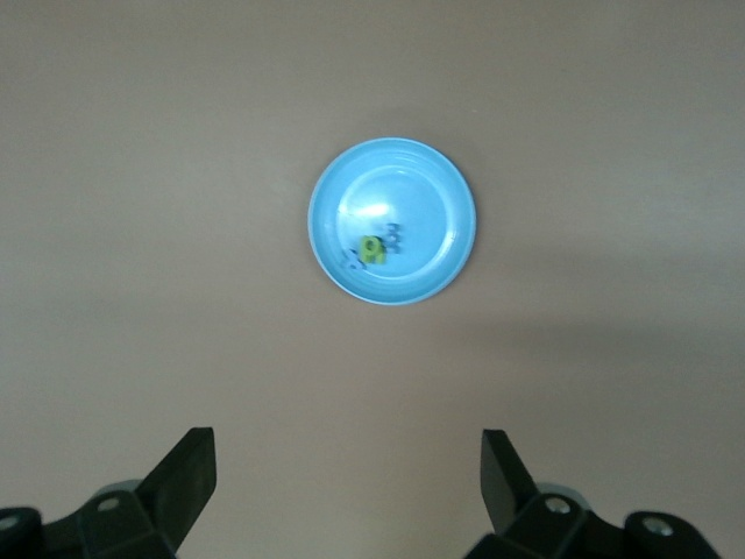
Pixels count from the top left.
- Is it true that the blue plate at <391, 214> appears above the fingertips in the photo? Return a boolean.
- True
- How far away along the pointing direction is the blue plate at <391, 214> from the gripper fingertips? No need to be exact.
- 41 cm
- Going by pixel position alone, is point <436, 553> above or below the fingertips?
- Below
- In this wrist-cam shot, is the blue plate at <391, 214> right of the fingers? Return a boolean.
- True
